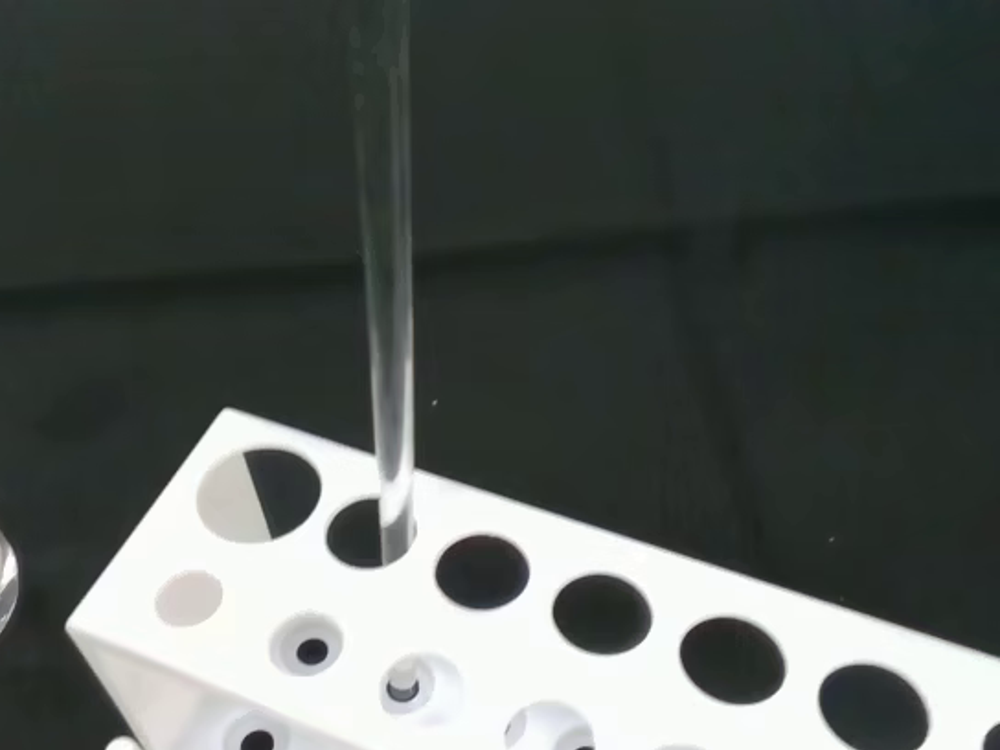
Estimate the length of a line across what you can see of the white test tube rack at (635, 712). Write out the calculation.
Actual size ~ 19.1 cm
Opposite edges: (79, 646), (954, 646)
Size in the image = 954 - 79 = 875 px
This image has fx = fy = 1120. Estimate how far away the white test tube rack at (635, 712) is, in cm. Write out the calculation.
Depth = focal length * actual size / size in the image = 1120 * 19.1 / 875 = 24.4 cm
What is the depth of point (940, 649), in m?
0.235
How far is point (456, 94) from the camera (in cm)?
51.8
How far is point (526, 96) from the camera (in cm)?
51.3
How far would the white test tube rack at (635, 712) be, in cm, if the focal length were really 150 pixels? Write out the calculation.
Depth = focal length * actual size / size in the image = 150 * 19.1 / 875 = 3.3 cm
